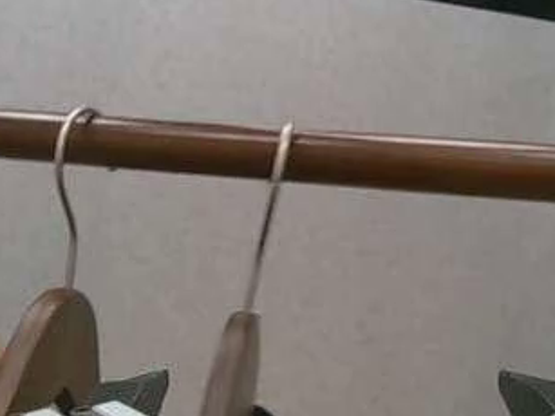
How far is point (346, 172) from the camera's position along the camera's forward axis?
0.302m

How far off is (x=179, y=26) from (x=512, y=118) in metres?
0.852

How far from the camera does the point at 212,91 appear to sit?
1735 millimetres

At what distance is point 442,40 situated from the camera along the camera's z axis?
68.95 inches

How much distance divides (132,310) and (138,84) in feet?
2.604

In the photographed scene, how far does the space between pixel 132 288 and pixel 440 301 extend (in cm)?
48.7

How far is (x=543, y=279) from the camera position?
107.6cm

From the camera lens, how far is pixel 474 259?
1.049 meters

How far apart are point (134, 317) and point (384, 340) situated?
1.359 ft

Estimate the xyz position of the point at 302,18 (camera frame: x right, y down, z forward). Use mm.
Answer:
(64, -472, 1776)

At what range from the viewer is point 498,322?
105.4cm

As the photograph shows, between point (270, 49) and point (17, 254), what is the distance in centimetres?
77.3

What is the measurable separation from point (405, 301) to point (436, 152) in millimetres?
718

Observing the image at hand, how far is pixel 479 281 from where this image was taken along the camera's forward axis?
1.037 meters

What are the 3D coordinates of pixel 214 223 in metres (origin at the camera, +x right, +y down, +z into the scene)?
(-0.090, 0.022, 1.023)

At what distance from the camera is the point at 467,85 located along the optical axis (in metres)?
1.731

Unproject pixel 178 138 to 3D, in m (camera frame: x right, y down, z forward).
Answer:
(-0.044, -0.031, 0.320)

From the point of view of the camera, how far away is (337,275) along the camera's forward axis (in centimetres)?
98.9
